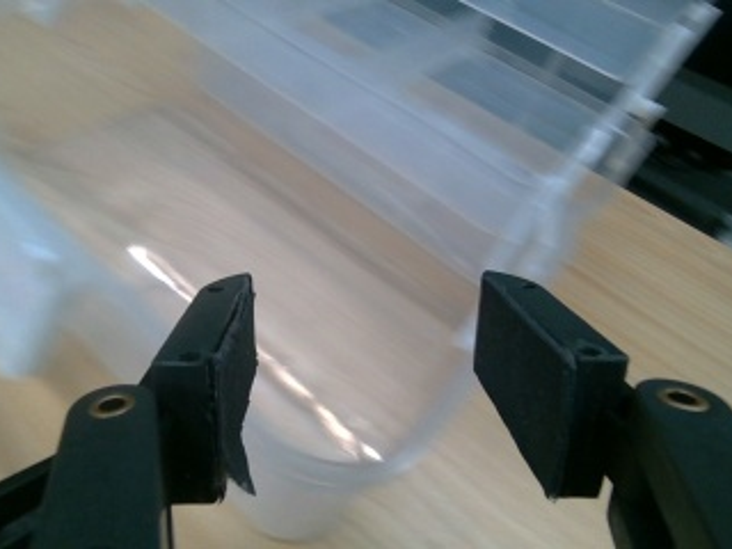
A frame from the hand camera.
Q: Is the point at 520,518 or the point at 259,181 the nearer one?
[A] the point at 259,181
[B] the point at 520,518
A: [B] the point at 520,518
Q: I want to know how far the point at 696,353 is from the camera.
[A] 7 inches
[B] 3 inches
[C] 14 inches
[D] 29 inches
A: [C] 14 inches
Q: What's the distance to the point at 268,481 from the camera position?
[A] 9 inches
[B] 2 inches
[C] 1 inch
[D] 4 inches
A: [A] 9 inches
Q: Could you figure out which of the point at 374,122 and the point at 387,266 is farther away?
[A] the point at 374,122
[B] the point at 387,266
A: [A] the point at 374,122
Q: Distance of the point at 506,348 from the lens?
[A] 4 inches
[B] 2 inches
A: [A] 4 inches
